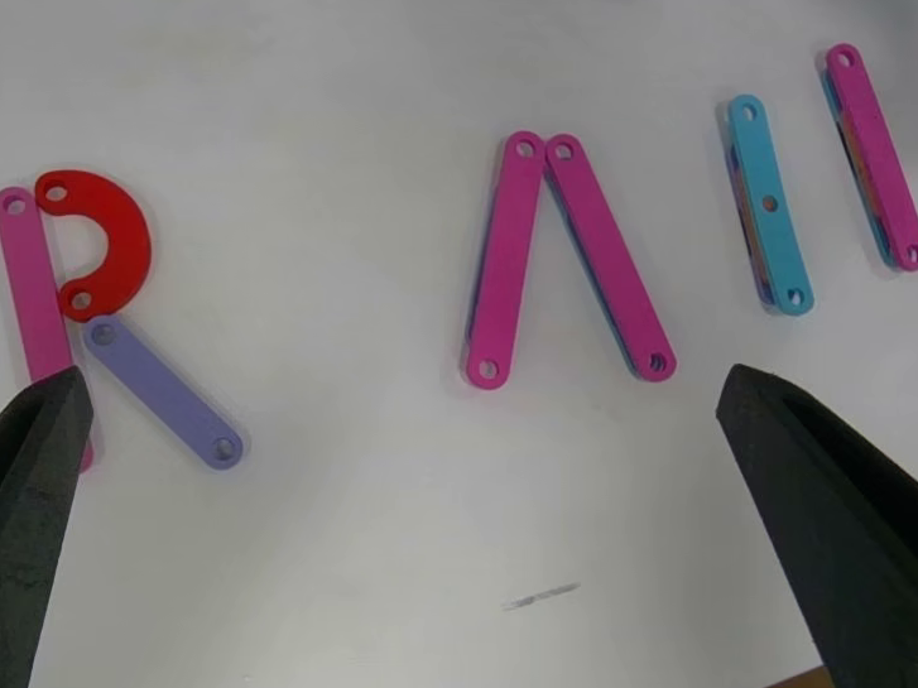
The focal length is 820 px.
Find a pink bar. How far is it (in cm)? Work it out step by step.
Pixel: (625, 297)
Edge pixels: (555, 136), (661, 381)
Size in the image = √((661 − 555)² + (381 − 136)²) = 267 px
True size ≈ 13.2 cm
Depth = focal length × true size / size in the image = 820 × 13.2 / 267 = 40.5 cm
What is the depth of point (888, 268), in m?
0.434
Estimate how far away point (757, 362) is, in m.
0.411
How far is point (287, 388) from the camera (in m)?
0.368
